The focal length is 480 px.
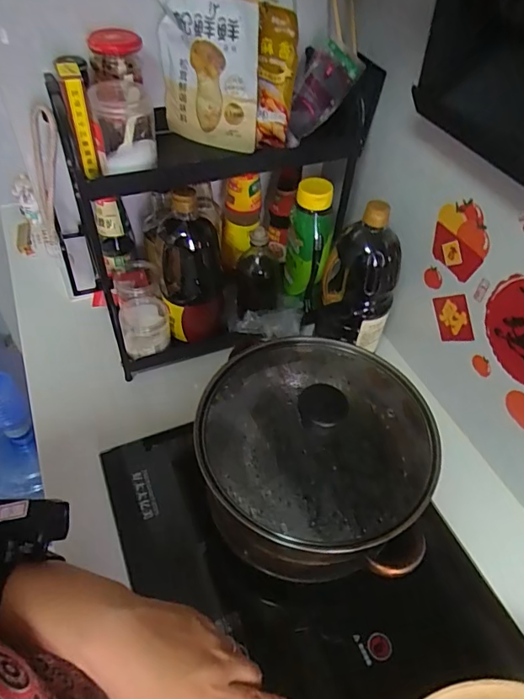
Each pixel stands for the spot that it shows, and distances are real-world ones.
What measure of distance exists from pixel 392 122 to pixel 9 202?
76.0 centimetres

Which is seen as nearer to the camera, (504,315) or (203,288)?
(504,315)

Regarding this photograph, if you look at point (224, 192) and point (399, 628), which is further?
point (399, 628)

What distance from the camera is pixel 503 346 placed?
0.618 m

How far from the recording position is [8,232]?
100.2 centimetres

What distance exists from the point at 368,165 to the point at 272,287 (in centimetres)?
24.3

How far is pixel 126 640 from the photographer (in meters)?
0.330

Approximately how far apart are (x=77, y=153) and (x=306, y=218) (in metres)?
0.325

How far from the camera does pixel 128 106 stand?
20.98 inches

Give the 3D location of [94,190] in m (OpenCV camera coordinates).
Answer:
(-0.217, -0.206, 0.624)

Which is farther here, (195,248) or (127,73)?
(195,248)

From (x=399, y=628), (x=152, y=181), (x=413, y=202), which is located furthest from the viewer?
(x=399, y=628)

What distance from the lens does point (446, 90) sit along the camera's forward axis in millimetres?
554

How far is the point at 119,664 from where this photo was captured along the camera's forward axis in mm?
326

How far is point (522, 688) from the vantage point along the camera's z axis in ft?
1.312

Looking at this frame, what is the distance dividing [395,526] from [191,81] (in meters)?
0.590

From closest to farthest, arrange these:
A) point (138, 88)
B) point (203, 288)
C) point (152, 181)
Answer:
point (138, 88)
point (152, 181)
point (203, 288)

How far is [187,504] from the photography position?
1.321 metres

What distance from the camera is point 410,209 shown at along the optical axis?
79.0 centimetres

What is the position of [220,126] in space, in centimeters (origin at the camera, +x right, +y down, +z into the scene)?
(-5.7, -30.7, 66.3)

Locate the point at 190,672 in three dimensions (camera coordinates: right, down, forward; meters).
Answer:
(-0.050, 0.226, 0.337)

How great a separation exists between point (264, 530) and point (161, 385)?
0.415 m
